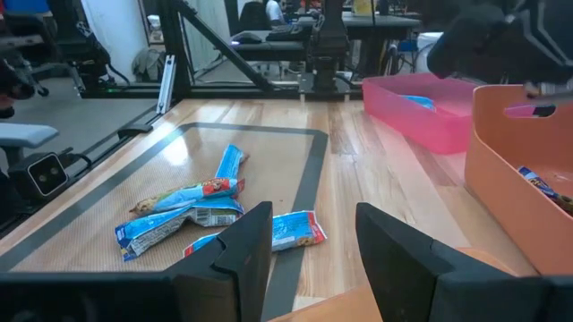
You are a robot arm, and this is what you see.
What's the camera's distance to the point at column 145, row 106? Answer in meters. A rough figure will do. ~0.74 metres
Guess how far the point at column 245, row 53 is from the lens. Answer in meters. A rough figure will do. ~1.21 metres
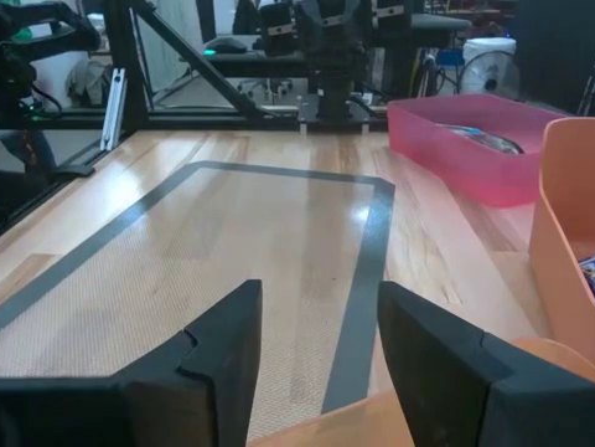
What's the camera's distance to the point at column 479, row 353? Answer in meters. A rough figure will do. ~0.07 metres
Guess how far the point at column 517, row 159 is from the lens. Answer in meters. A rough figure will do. ~0.45 metres
